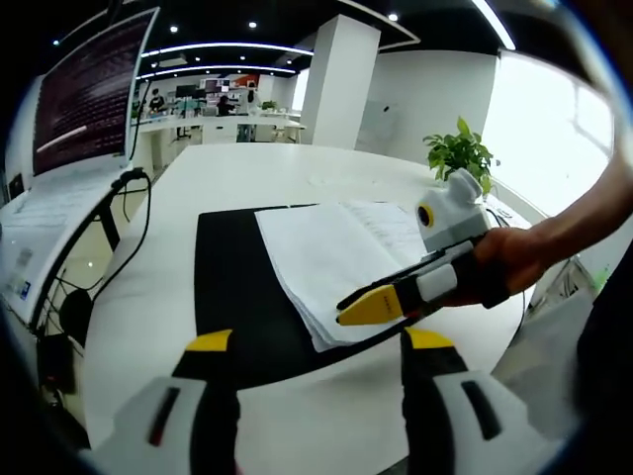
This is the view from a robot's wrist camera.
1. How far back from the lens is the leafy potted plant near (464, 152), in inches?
28.8
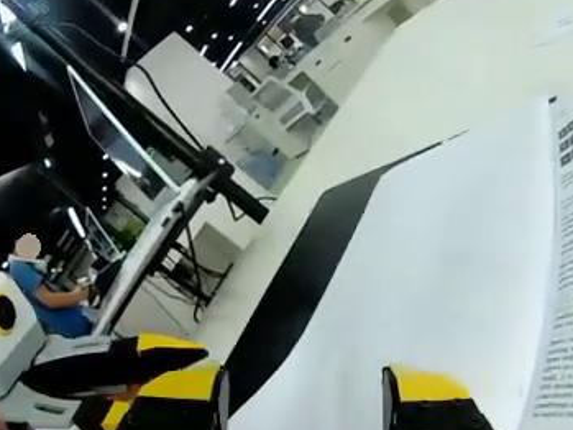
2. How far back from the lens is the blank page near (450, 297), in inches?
6.5
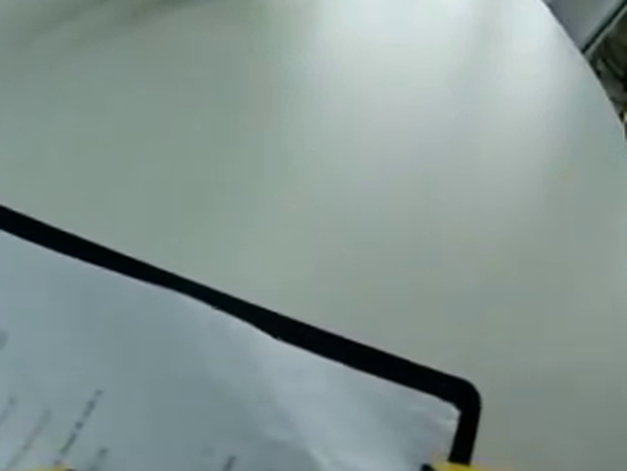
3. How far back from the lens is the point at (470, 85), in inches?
13.8
